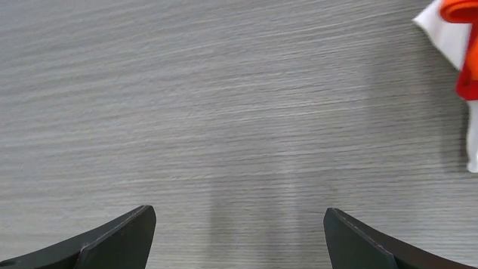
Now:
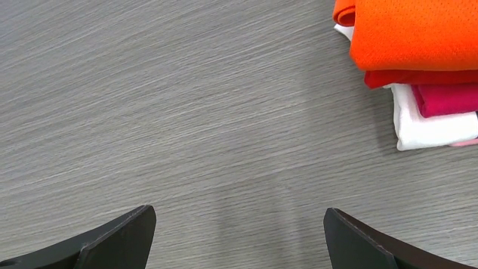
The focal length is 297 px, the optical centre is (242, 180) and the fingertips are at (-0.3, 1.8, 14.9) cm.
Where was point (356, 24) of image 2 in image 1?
[475, 21]
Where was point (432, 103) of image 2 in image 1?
out of view
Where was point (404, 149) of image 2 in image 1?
[475, 172]
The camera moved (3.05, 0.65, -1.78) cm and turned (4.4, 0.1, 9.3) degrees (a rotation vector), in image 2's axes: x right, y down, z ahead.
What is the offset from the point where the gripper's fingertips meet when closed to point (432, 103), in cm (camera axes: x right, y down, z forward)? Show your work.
Same point in image 1: out of view, so can't triangulate
Estimated depth ≈ 16.6 cm
Right of the camera = (x - centre x) · depth / focal length = (432 - 242) · 16.6 / 297 = 10.6 cm
Down from the camera = (y - centre y) · depth / focal length = (103 - 180) · 16.6 / 297 = -4.3 cm
From the fingertips = (right, down, depth) - fingertips = (10.6, -4.3, 16.6) - (-0.3, 1.8, 14.9) = (10.9, -6.1, 1.7) cm
Between the fingers? no
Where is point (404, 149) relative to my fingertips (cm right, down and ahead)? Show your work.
Same point in image 1: (475, 172)
Lens distortion: small
Without the rotation = (475, 172) rotated by (-4.4, -0.1, -9.3) degrees = (471, 157)
Shift in x = 471 - 404 = 67 px
Pixels from centre = 471 - 242 = 229 px
Depth = (focal length · move right - pixels from centre · move ahead) / shift = (297 · 3.05 - 229 · (-1.78)) / 67 = (905.85 - (-407.62)) / 67 = 1313.47 / 67 = 19.6 cm
Right of the camera = (x - centre x) · depth / focal length = (404 - 242) · 19.6 / 297 = 10.7 cm
Down from the camera = (y - centre y) · depth / focal length = (149 - 180) · 19.6 / 297 = -2.0 cm
From the fingertips = (right, down, depth) - fingertips = (10.7, -2.0, 19.6) - (-0.3, 1.8, 14.9) = (11.0, -3.8, 4.7) cm
Between the fingers? no
